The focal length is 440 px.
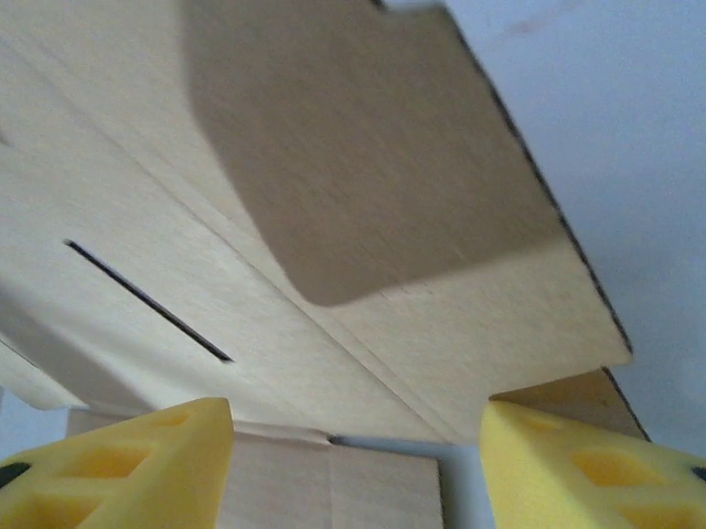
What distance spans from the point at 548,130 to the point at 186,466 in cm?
12.7

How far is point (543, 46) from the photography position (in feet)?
0.44

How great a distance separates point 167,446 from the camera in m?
0.07

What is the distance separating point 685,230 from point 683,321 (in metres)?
0.02

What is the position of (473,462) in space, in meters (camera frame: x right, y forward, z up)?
(0.037, 0.129, -0.059)

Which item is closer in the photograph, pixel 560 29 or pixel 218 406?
pixel 218 406

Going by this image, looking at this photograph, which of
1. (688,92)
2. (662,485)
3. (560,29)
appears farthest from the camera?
(560,29)

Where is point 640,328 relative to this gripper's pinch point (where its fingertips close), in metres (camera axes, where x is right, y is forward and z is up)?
(0.070, 0.012, 0.018)

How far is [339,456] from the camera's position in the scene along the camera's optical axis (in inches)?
6.29

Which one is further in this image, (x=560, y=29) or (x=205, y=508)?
(x=560, y=29)

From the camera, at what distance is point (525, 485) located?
7.2 centimetres

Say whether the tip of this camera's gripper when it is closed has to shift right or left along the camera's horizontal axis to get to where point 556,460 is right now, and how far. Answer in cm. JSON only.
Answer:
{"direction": "right", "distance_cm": 3.0}

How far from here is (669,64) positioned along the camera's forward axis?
4.35 inches

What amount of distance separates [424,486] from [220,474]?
0.07 metres

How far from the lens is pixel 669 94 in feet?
0.36

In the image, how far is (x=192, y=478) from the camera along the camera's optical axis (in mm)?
74

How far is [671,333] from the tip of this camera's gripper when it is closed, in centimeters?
7.7

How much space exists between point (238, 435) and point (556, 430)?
15.8 cm

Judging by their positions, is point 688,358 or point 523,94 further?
point 523,94

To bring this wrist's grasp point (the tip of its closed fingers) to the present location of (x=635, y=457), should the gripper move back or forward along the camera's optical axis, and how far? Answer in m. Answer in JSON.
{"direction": "back", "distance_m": 0.027}

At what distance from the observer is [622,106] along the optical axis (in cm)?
11.6

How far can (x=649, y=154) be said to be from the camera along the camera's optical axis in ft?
0.36

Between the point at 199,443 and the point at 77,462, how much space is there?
18 millimetres

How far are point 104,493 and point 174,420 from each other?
0.02 metres

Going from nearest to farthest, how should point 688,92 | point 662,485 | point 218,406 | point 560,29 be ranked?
point 662,485 → point 218,406 → point 688,92 → point 560,29

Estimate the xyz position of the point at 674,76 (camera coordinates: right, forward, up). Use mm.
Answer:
(82, 109, 48)

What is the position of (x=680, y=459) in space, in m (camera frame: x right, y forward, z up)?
(0.051, 0.066, -0.030)
